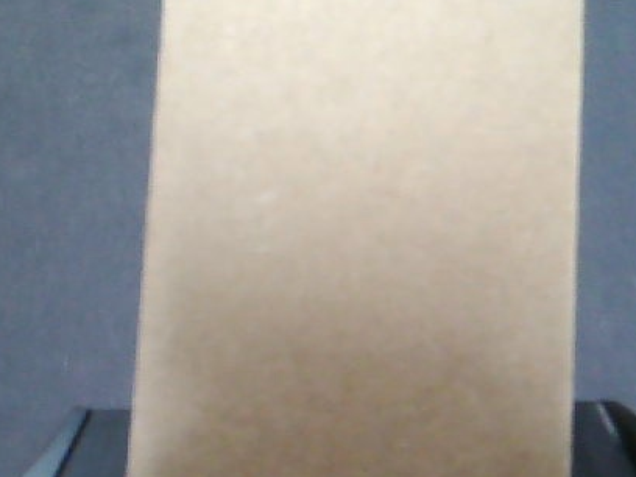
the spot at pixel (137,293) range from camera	0.40 m
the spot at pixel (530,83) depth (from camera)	0.08 m
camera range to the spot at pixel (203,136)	0.08 m
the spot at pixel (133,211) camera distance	0.42 m
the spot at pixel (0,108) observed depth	0.43 m
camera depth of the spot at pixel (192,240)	0.08 m
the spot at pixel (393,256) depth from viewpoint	0.08 m
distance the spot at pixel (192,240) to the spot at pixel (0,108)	0.39 m
